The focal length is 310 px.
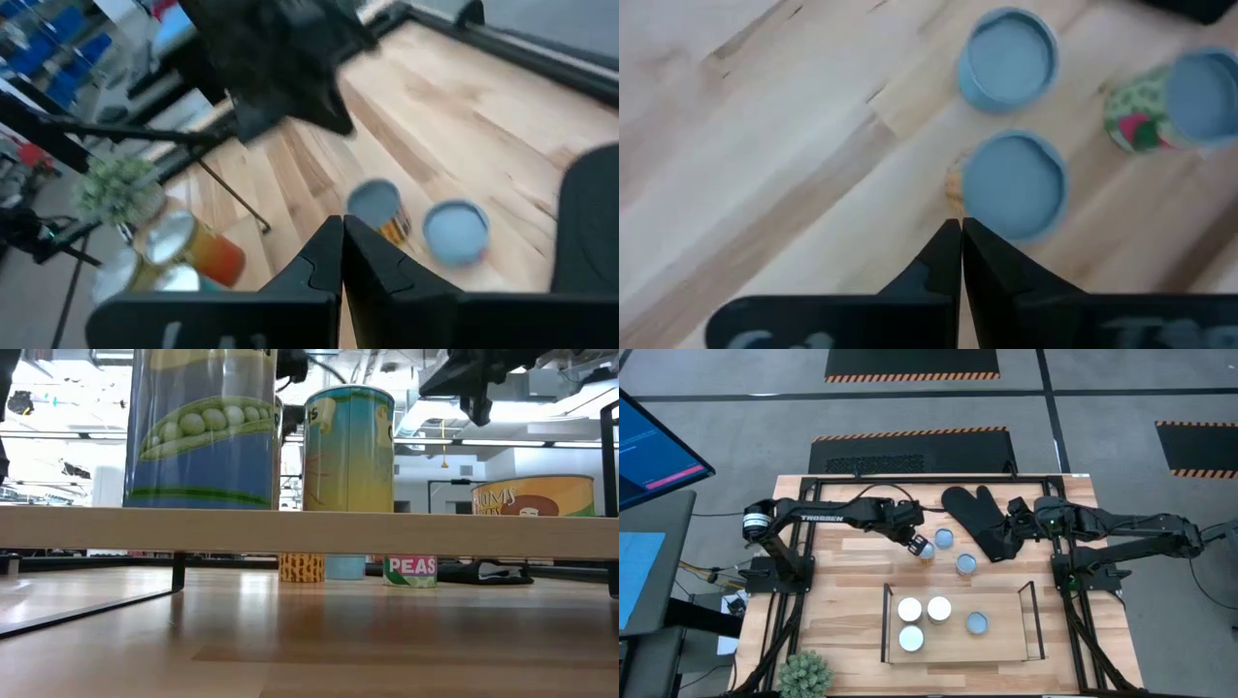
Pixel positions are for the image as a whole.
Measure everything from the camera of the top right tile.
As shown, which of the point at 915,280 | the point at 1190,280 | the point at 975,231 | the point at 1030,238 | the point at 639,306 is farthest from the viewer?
the point at 1190,280

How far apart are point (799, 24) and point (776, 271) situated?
0.173 meters

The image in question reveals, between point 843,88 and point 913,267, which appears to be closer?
point 913,267

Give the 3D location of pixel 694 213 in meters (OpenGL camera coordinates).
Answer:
(-0.160, -0.024, -0.209)

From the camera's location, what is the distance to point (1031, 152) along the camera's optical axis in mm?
183

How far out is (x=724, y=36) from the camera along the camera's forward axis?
0.702 feet

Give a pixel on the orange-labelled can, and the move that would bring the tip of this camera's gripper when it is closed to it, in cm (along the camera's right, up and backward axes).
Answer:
(957, 194), offset (0.5, 0.9, -7.6)

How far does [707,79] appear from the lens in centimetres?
21.2

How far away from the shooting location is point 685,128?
0.209 meters

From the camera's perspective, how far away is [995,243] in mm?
83

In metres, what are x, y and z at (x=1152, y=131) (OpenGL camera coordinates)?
(0.149, 0.031, -0.210)

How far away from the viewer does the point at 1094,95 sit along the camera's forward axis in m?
0.247

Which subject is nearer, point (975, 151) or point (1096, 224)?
point (975, 151)

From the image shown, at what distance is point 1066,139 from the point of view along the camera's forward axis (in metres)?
0.243

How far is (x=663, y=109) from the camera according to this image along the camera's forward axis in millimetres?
208

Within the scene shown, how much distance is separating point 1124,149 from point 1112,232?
0.066 meters

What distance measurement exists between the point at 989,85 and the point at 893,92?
0.228 ft

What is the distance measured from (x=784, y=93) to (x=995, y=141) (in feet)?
0.493
